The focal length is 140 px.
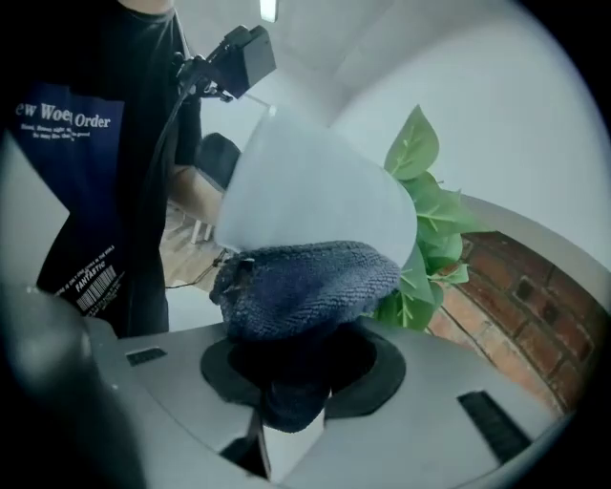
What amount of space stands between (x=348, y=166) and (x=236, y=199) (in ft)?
0.213

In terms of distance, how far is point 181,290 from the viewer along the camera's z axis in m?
0.451

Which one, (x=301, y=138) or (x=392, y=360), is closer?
(x=392, y=360)

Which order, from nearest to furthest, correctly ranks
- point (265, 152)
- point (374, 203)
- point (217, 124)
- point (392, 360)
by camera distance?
point (392, 360)
point (265, 152)
point (374, 203)
point (217, 124)

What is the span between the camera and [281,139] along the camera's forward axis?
0.062 meters

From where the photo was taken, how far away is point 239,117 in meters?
1.532

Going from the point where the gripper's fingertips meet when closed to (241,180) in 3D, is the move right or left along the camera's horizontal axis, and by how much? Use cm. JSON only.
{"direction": "left", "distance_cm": 2.3}

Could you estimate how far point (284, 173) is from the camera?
66mm

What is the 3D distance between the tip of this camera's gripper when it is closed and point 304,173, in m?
0.096

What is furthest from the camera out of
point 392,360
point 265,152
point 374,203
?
point 374,203

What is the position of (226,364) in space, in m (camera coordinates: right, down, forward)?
(-0.025, 0.040, 0.035)

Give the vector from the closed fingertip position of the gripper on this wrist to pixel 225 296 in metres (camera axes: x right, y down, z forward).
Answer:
(-0.029, -0.028, -0.047)

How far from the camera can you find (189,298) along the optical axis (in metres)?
0.449

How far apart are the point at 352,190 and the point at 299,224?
0.038 meters

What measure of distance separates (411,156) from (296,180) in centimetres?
13.3

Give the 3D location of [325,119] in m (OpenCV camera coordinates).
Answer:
(0.307, -1.855, 1.767)

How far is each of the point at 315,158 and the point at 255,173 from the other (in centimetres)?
3.2

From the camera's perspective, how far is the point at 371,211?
8.6 centimetres

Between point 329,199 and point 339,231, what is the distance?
1.9 centimetres

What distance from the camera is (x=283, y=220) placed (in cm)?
7.1

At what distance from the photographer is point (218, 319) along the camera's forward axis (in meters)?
0.458

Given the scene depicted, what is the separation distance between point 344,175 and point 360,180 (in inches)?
0.48

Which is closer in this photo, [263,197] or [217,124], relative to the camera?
[263,197]

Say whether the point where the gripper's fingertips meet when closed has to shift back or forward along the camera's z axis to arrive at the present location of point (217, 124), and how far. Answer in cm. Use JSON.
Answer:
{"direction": "forward", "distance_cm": 143.8}

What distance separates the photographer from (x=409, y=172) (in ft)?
0.373

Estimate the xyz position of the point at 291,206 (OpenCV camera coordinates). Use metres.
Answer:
(-0.006, -0.018, 0.070)
